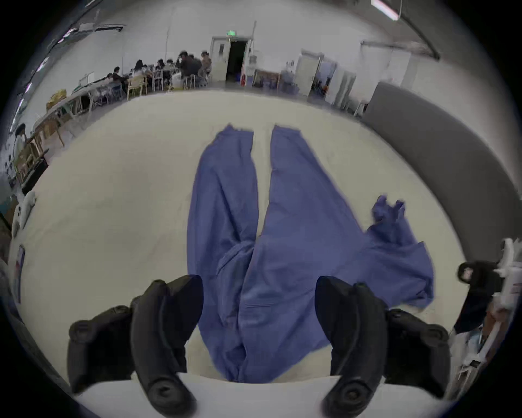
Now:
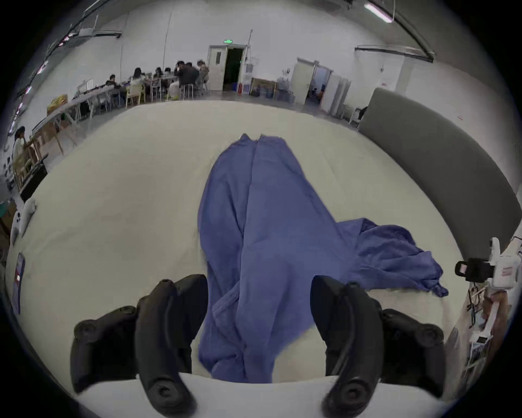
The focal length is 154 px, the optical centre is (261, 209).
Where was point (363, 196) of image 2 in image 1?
[363, 190]
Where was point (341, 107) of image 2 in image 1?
[346, 99]
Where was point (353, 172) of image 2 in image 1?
[354, 164]
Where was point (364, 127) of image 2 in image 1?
[368, 120]
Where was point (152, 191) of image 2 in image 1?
[138, 182]
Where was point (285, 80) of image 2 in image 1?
[289, 72]
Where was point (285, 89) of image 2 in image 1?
[289, 81]
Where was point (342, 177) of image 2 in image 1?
[342, 168]
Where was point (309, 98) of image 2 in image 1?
[314, 90]
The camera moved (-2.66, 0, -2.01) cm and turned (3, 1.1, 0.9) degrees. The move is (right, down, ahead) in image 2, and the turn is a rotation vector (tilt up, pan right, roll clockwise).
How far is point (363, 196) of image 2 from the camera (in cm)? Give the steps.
In image 1: (363, 190)
Lens distortion: too large to triangulate
Depth: about 36.0 cm
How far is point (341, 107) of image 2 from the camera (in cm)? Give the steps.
In image 1: (346, 99)
Lens distortion: too large to triangulate
Depth: about 503.3 cm
